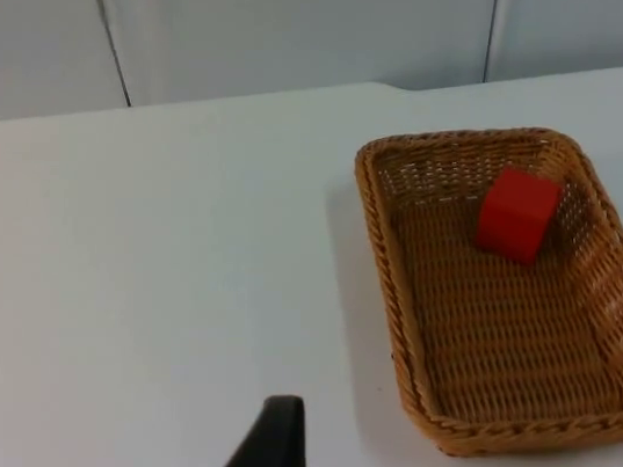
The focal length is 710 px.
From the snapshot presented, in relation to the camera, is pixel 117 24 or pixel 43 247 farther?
pixel 117 24

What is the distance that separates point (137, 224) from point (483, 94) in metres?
0.39

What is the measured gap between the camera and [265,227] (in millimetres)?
628

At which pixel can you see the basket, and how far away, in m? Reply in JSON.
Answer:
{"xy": [379, 248], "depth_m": 0.515}

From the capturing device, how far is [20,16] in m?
0.68

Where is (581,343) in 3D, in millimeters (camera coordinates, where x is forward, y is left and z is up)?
(508, -193, -79)

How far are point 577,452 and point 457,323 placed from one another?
0.385ft

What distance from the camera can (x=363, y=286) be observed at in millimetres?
572

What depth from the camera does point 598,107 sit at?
2.455 feet

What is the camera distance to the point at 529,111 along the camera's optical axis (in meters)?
0.75

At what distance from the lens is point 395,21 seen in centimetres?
74.5

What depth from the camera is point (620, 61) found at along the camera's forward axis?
833 millimetres

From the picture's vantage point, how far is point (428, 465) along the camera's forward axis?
1.502 feet

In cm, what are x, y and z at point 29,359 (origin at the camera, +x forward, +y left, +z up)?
(53.1, 20.8, -9.3)

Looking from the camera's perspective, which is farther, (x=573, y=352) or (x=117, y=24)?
(x=117, y=24)

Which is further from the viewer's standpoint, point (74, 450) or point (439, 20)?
point (439, 20)

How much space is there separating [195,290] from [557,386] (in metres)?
0.28

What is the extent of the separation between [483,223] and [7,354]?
37.4cm

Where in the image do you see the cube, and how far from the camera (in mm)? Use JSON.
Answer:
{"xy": [516, 213], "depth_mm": 533}
